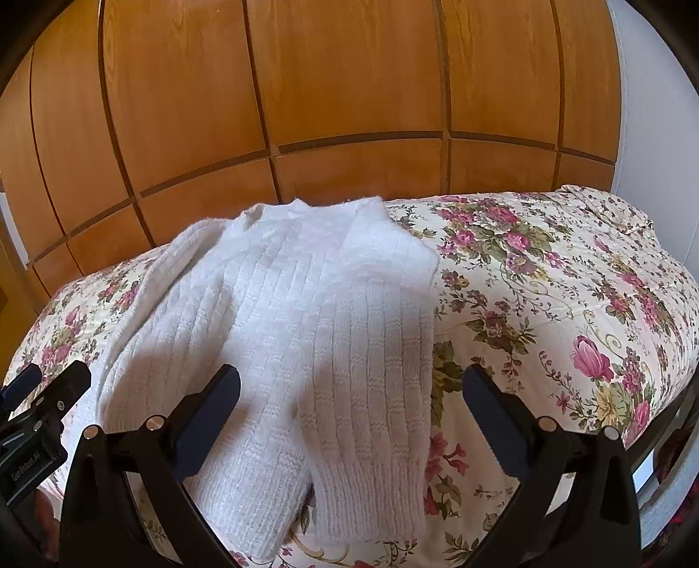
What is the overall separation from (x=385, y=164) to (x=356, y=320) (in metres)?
0.440

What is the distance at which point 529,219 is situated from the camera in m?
0.442

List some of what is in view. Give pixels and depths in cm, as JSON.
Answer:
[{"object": "floral bedspread", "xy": [546, 280], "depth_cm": 31.0}]

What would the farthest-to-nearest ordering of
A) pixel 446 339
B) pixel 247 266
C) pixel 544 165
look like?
pixel 544 165 → pixel 247 266 → pixel 446 339

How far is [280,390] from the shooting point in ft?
0.692

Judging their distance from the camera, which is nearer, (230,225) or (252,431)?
(252,431)

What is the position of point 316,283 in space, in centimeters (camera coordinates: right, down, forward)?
(-3.8, -1.1, 32.5)

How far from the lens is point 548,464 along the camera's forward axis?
44mm

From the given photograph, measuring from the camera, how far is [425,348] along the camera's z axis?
0.731 feet

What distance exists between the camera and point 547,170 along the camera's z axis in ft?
1.838

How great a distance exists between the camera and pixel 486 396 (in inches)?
3.29

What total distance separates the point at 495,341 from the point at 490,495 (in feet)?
0.499

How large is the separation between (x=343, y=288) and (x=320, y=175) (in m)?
0.376

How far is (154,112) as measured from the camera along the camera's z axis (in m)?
0.377

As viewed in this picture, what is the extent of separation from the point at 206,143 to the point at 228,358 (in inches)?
19.00

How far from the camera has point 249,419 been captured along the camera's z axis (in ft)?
0.619

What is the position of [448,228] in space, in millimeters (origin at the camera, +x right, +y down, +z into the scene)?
(170, -110, 428)

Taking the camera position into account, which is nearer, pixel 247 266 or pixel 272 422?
pixel 272 422
